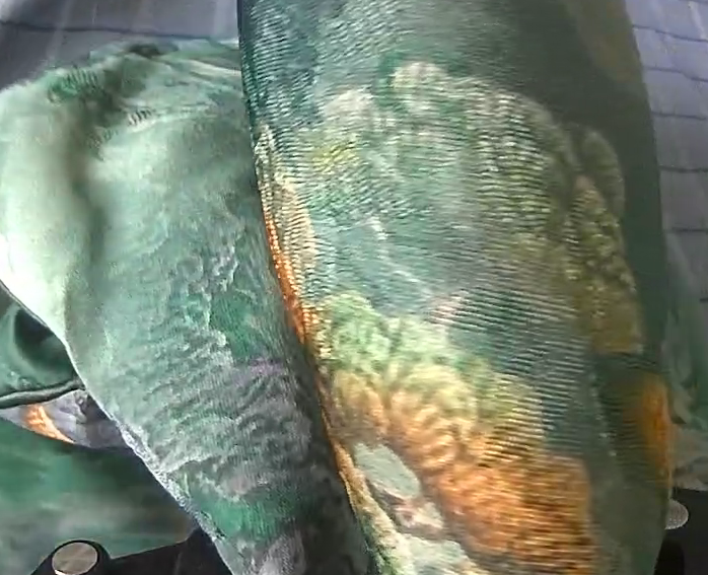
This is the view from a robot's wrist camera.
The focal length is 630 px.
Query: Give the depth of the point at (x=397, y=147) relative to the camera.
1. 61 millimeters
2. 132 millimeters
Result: 1.
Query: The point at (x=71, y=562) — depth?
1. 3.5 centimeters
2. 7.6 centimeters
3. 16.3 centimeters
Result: 2.
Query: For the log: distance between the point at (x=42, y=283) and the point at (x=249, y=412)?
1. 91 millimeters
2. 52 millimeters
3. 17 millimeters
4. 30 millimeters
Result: 2.
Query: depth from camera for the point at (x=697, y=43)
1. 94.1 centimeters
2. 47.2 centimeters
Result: 2.
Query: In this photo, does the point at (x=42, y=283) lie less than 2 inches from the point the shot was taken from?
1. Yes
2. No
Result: 2.
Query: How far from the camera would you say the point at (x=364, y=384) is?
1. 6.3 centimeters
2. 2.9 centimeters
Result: 1.
